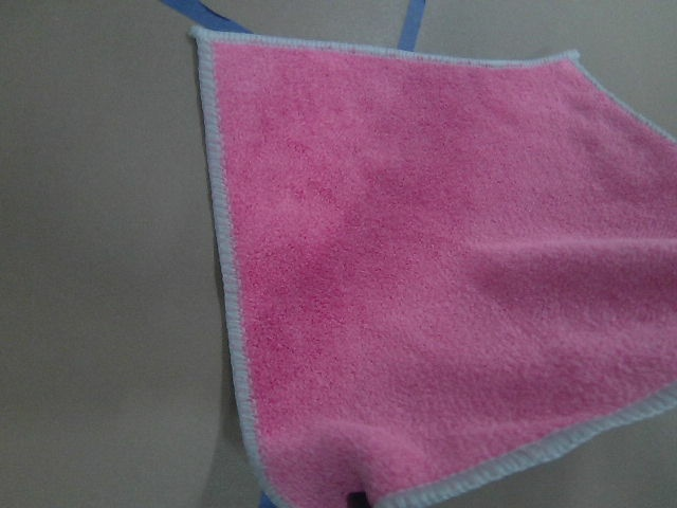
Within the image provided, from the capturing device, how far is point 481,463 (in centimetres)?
19.0

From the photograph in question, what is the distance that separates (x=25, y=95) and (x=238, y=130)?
0.081 m

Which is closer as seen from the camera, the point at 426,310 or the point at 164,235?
the point at 164,235

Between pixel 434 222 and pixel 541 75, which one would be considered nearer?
pixel 434 222

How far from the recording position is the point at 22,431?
0.564ft

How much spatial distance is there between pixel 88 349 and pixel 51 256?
37 mm

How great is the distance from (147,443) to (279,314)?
0.072 m

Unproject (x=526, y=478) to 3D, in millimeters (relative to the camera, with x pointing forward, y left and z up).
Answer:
(275, -105, -125)

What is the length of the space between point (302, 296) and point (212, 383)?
52 millimetres

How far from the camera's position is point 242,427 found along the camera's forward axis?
7.94 inches

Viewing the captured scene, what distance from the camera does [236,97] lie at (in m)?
0.221

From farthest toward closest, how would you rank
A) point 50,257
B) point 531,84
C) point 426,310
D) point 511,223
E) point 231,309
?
1. point 531,84
2. point 511,223
3. point 426,310
4. point 231,309
5. point 50,257

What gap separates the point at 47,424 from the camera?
17.6 cm

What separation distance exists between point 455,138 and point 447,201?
3.9cm

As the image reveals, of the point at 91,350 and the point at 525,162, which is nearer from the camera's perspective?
the point at 91,350

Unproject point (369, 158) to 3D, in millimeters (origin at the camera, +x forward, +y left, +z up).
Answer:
(246, -16, 49)

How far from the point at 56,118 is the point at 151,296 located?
0.256 feet

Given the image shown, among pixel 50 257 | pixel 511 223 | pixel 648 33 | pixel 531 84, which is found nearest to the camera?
pixel 50 257

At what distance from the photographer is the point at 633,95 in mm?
367

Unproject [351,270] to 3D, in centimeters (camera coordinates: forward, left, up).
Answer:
(23.2, -0.6, -0.7)

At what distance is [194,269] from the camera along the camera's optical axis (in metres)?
0.205

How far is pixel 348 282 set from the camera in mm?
230

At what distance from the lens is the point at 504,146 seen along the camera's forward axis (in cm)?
28.6
